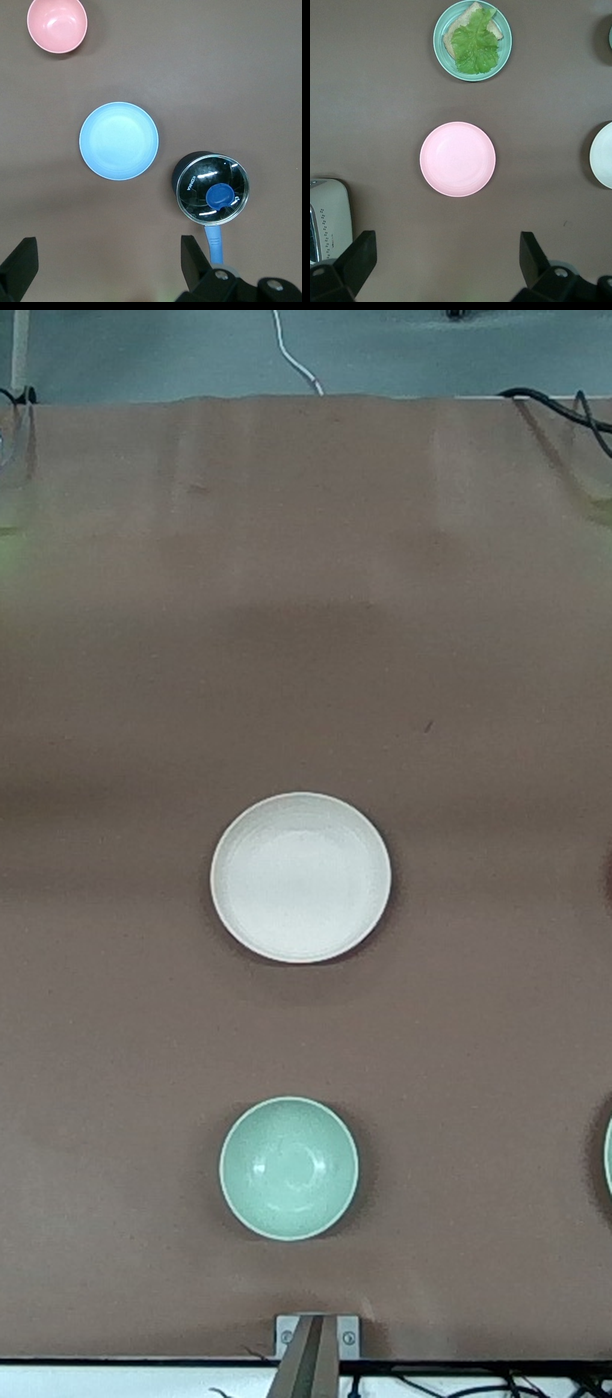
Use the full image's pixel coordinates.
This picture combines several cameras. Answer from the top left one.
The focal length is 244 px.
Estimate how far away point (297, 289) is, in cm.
9.4
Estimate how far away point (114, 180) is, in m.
0.653
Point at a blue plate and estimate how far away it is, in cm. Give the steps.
Location: (119, 142)
Opposite edges: (79, 141), (158, 141)
Size in the image = 158 − 79 = 79 px
Real size ≈ 20.1 cm
Distance from the camera = focal length × real size ÷ size in the image = 244 × 20.1 ÷ 79 = 62.1 cm
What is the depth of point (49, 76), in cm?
61.5
